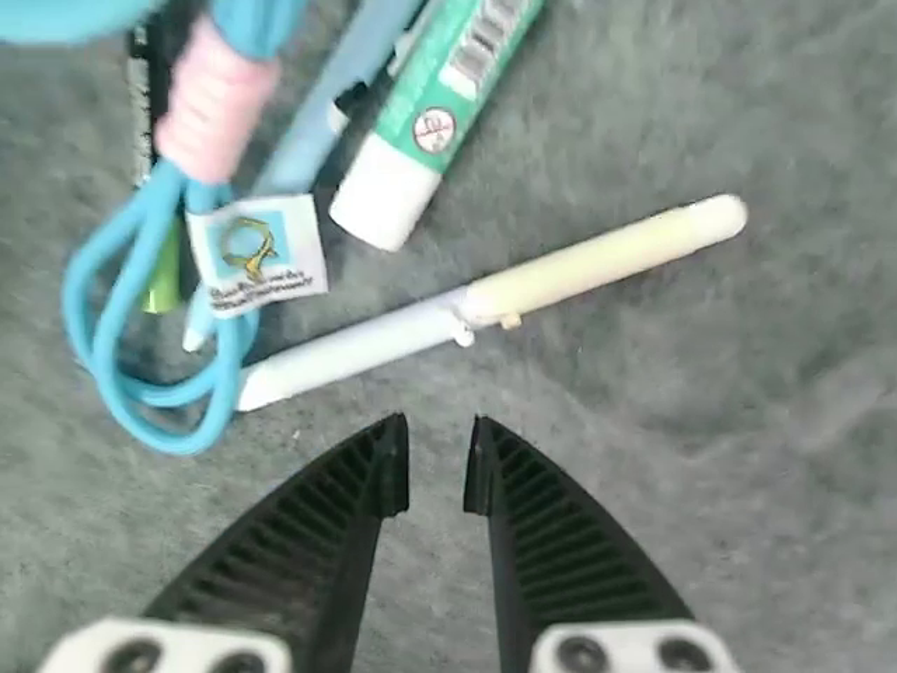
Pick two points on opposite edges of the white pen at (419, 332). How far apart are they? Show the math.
Actual size ≈ 14.1 cm
Edge pixels: (238, 399), (747, 212)
Apparent size = sqrt((747 - 238)^2 + (399 - 212)^2) = 542 px
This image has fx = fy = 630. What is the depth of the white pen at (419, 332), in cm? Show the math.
Distance from the camera = focal length * actual size / apparent size = 630 * 14.1 / 542 = 16.4 cm
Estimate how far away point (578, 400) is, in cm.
17.8
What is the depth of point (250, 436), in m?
0.18
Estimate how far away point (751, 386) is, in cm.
17.6
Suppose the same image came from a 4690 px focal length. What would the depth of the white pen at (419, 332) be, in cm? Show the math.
Distance from the camera = focal length * actual size / apparent size = 4690 * 14.1 / 542 = 122.0 cm
